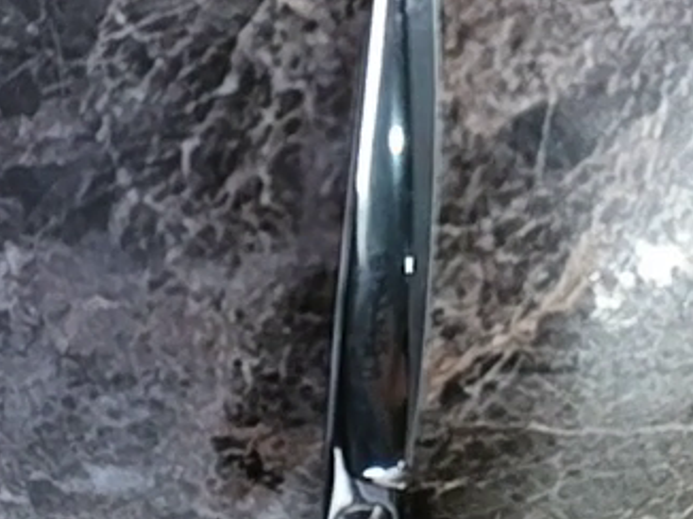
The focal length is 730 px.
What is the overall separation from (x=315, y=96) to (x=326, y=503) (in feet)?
0.187

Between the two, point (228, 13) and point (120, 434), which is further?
point (120, 434)

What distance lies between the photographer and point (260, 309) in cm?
8.8

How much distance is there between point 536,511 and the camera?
101mm

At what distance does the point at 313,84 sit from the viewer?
0.249ft

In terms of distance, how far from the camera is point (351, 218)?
81 millimetres

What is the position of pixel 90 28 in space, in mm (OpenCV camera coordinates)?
(-28, -25, 75)

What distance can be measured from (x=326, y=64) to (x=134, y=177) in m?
0.026

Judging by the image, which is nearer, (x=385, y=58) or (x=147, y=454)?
(x=385, y=58)

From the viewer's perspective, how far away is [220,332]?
0.090 m

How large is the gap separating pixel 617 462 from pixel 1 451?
9.2 cm

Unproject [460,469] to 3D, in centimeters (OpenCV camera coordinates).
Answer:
(1.6, 2.9, 9.7)

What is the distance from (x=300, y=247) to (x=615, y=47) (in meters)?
0.042

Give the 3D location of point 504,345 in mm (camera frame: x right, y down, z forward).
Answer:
(19, 11, 89)

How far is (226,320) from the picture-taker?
8.9cm

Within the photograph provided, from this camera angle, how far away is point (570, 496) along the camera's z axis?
9.9 cm

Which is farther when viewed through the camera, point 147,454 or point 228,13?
point 147,454

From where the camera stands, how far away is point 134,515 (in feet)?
0.349

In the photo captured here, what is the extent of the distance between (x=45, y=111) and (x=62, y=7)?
1.3 cm

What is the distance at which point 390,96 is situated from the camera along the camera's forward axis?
0.075 metres

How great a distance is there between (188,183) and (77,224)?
16 mm
